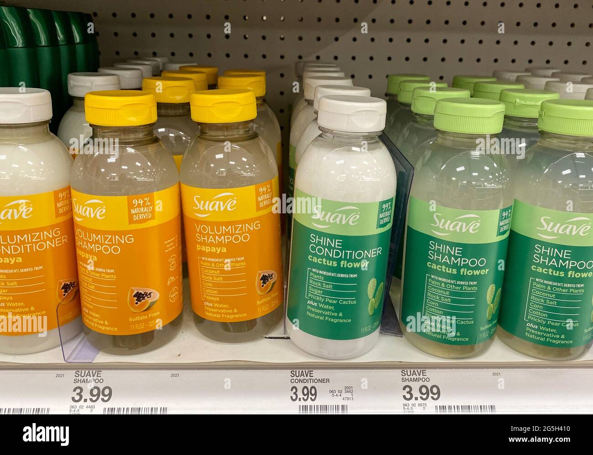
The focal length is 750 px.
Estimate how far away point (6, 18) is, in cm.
51.4
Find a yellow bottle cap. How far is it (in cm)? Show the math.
Position in the image: (120, 108)
Endpoints: (84, 107), (156, 108)
Apparent span = √((156 − 84)² + (108 − 107)²) = 72 px
Physical span ≈ 4.4 cm
Depth = focal length × physical span / apparent span = 750 × 4.4 / 72 = 45.8 cm
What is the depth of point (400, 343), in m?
0.530
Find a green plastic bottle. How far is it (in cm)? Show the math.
Position in the image: (48, 59)
Endpoints: (39, 9), (56, 132)
Apparent span = √((56 − 39)² + (132 − 9)²) = 124 px
Physical span ≈ 9.4 cm
Depth = focal length × physical span / apparent span = 750 × 9.4 / 124 = 56.9 cm
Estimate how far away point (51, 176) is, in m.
0.481
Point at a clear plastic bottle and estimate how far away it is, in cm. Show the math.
Position in the image: (341, 231)
Endpoints: (330, 358), (353, 96)
Apparent span = √((353 − 330)² + (358 − 96)²) = 263 px
Physical span ≈ 16.8 cm
Depth = focal length × physical span / apparent span = 750 × 16.8 / 263 = 47.9 cm
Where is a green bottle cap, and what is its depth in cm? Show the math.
Position in the image: (469, 116)
Endpoints: (434, 114), (504, 117)
Apparent span = √((504 − 434)² + (117 − 114)²) = 70 px
Physical span ≈ 4.3 cm
Depth = focal length × physical span / apparent span = 750 × 4.3 / 70 = 46.1 cm
